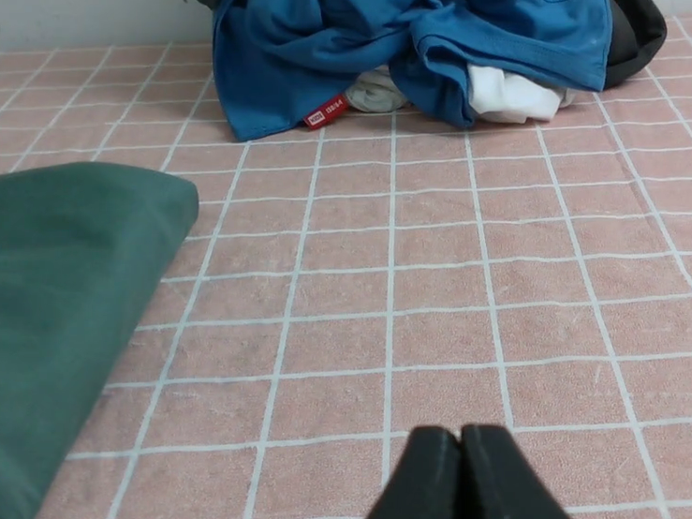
Which is the more distant of the bright blue garment located at (414, 9) and the point at (590, 411)? Answer in a sentence.
In terms of distance to the camera, between the bright blue garment located at (414, 9) and the point at (590, 411) the larger belongs to the bright blue garment located at (414, 9).
Which is the more distant of the small red tag located at (326, 112) and the point at (320, 252)? Answer in a sentence.
In terms of distance to the camera, between the small red tag located at (326, 112) and the point at (320, 252) the larger belongs to the small red tag located at (326, 112).
Which is the more distant of the point at (140, 281) and the point at (301, 184)? Answer in a sentence.
In terms of distance to the camera, between the point at (140, 281) and the point at (301, 184) the larger belongs to the point at (301, 184).
Which is the more distant of the point at (34, 231) and the point at (55, 484)? Answer in a sentence.
In terms of distance to the camera, between the point at (34, 231) and the point at (55, 484) the larger belongs to the point at (34, 231).
Depth estimate for the point at (546, 179), please. Answer in a sentence.
The z-distance from the camera to the point at (546, 179) is 505 millimeters.
